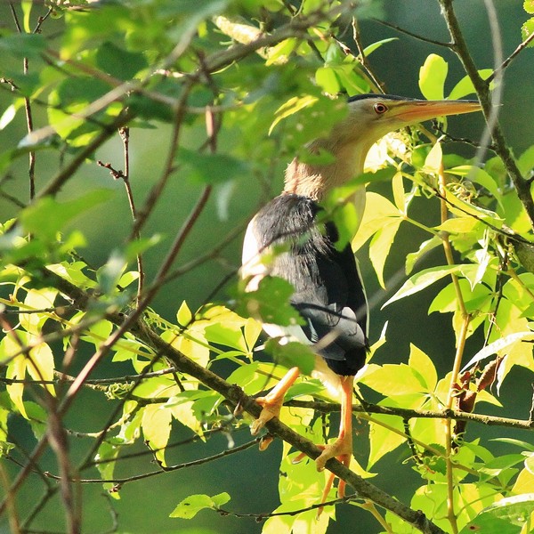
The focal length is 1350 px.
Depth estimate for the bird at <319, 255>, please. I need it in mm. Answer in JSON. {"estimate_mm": 802}
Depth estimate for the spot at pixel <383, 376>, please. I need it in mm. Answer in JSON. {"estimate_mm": 654}
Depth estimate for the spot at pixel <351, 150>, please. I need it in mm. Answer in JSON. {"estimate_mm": 952}
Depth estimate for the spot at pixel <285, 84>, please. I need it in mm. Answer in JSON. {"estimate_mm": 424}
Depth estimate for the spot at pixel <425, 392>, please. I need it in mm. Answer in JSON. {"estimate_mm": 655}
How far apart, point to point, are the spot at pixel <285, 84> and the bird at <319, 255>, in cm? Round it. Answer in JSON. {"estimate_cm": 38}
